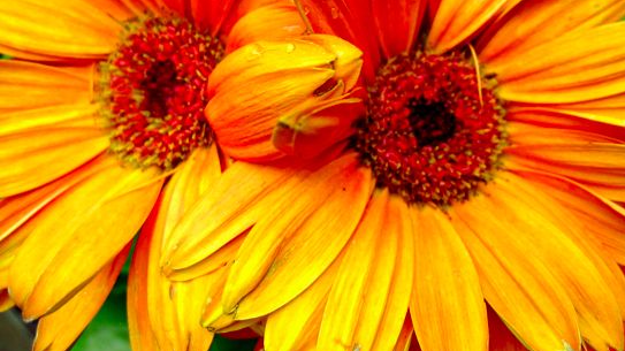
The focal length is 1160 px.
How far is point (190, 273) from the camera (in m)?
0.162
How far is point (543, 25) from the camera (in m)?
0.191
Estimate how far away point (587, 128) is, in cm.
18.6
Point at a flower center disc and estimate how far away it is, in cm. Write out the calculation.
Location: (431, 128)
Opposite edges: (422, 53), (441, 206)
Size in the image = sqrt((441 - 422)**2 + (206 - 53)**2) = 154 px
Physical size ~ 2.6 cm
Distance = focal length * physical size / size in the image = 1160 * 2.6 / 154 = 19.6 cm
